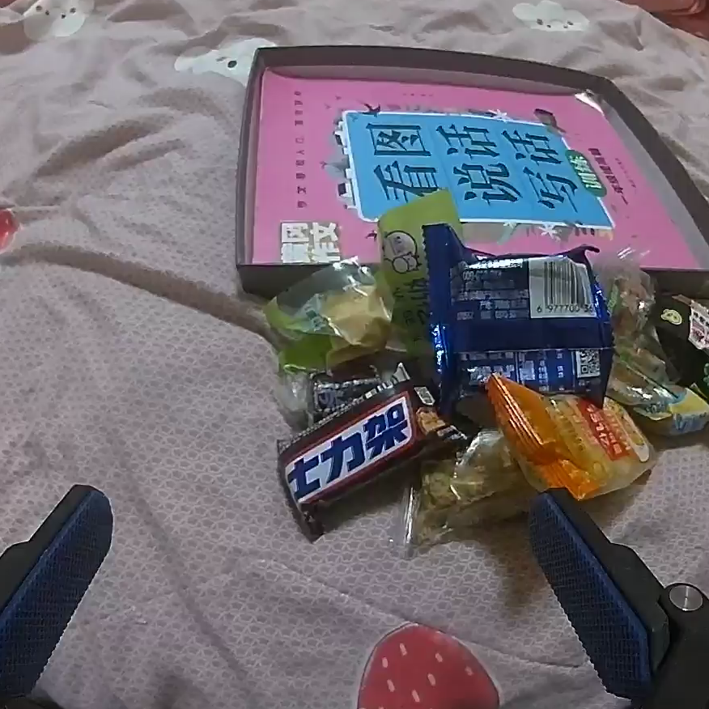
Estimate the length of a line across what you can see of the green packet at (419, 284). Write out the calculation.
Actual size ≈ 6.4 cm
Opposite edges: (419, 197), (419, 355)
Size in pixels = 355 − 197 = 158 px
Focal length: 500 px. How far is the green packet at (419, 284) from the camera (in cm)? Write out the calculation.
Distance = focal length × actual size ÷ size in pixels = 500 × 6.4 ÷ 158 = 20.3 cm
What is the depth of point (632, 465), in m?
0.157
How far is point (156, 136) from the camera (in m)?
0.303
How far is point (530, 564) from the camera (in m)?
0.174
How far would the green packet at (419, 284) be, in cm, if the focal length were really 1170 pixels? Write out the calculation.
Distance = focal length × actual size ÷ size in pixels = 1170 × 6.4 ÷ 158 = 47.4 cm
